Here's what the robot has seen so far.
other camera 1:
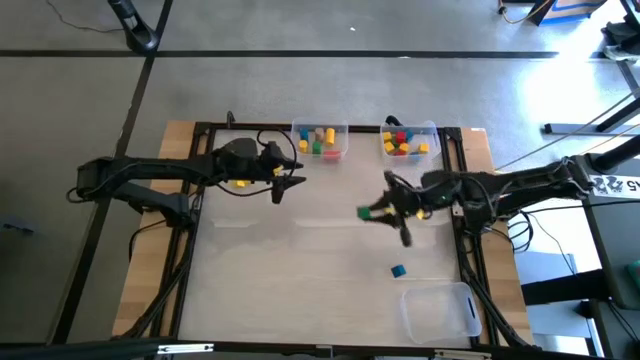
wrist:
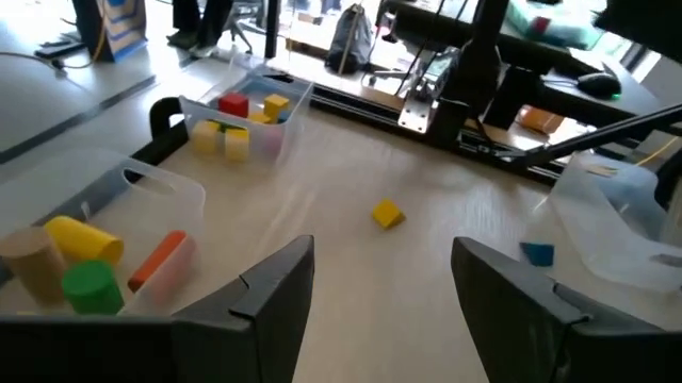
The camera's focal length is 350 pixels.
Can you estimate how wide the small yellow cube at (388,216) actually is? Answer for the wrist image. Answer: 1.5 in.
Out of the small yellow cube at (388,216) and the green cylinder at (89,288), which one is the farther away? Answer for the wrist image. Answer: The small yellow cube.
